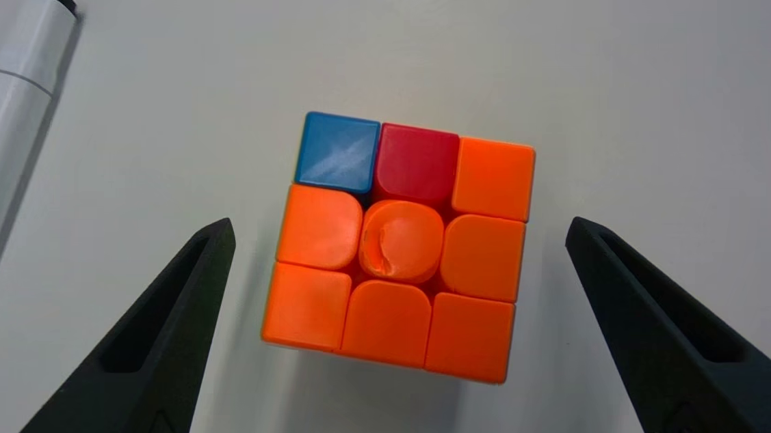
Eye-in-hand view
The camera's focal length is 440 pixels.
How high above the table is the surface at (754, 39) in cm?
0.0 cm.
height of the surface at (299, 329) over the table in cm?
5.6 cm.
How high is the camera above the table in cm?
15.7 cm.
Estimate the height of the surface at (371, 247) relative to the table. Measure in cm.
5.6 cm.
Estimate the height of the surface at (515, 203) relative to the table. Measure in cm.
5.6 cm.
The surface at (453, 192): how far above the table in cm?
5.5 cm.
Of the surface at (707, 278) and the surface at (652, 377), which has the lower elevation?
The surface at (707, 278).
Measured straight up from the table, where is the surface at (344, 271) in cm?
5.3 cm.
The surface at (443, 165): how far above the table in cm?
5.5 cm.
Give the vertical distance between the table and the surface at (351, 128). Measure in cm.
5.5 cm.
